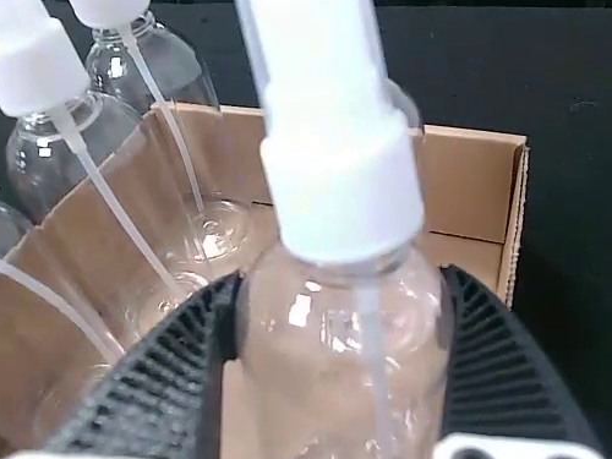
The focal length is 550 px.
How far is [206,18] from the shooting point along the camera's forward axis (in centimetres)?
38.5

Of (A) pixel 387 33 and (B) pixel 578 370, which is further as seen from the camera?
(A) pixel 387 33

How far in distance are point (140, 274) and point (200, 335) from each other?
0.127 m

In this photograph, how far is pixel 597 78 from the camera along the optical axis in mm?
269

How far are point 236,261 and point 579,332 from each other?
12.8 centimetres

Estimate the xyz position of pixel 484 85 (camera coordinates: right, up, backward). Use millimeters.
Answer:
(92, 74, -282)

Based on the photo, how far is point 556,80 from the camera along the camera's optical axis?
0.900ft

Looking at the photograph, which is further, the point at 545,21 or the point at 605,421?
the point at 545,21

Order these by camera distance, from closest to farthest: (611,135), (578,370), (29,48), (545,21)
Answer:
(29,48)
(578,370)
(611,135)
(545,21)

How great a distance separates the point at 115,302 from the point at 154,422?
137 mm

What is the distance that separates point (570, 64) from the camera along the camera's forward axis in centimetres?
28.1

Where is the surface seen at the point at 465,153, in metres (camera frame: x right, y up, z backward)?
(0.056, 0.026, -0.191)

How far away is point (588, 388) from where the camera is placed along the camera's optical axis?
0.170 meters

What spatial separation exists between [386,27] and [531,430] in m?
0.296

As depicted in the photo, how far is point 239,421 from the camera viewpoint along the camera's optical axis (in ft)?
0.609

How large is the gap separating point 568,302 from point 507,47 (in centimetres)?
16.8

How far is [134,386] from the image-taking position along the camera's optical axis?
0.098 m

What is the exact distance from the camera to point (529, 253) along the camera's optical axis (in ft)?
0.681

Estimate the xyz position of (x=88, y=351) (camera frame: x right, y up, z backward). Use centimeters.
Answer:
(-8.0, -4.5, -21.1)

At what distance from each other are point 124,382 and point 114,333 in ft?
0.405

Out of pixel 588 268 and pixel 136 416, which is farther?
pixel 588 268

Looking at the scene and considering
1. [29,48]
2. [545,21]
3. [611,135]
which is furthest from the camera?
[545,21]

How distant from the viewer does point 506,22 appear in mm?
318
